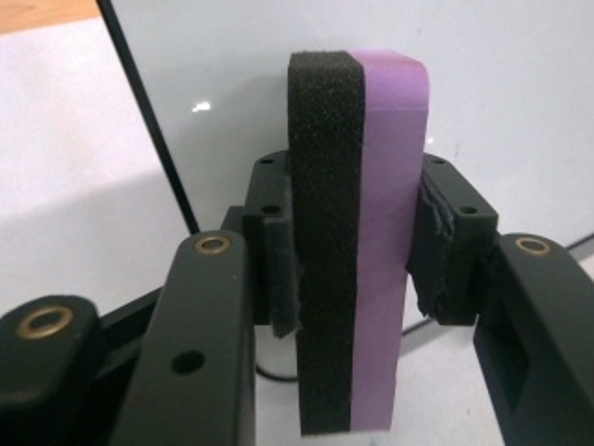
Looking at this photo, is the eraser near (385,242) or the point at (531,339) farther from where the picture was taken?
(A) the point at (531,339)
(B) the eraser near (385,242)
(B)
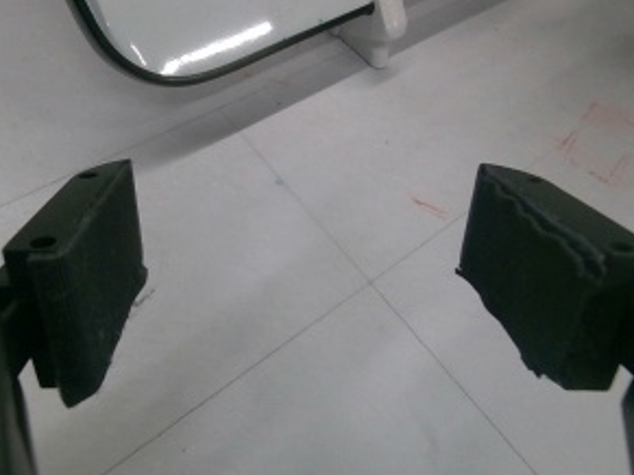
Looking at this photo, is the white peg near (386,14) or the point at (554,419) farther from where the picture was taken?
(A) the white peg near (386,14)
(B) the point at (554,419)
(A)
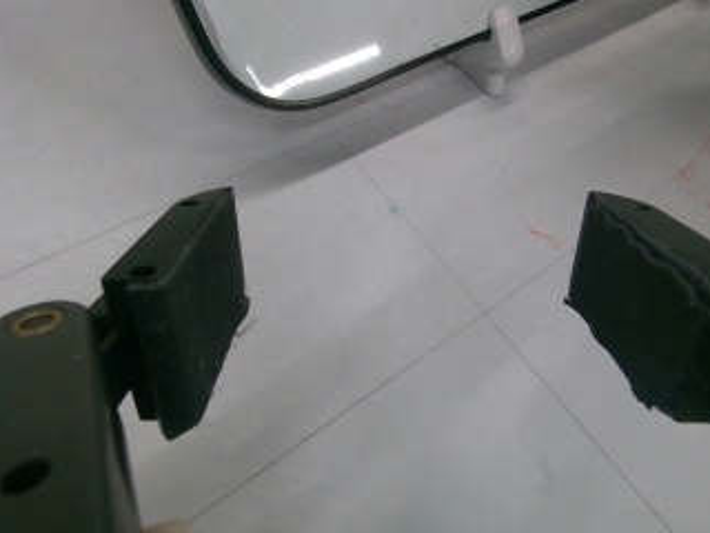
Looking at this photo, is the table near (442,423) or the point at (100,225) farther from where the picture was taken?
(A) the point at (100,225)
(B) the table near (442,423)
(A)
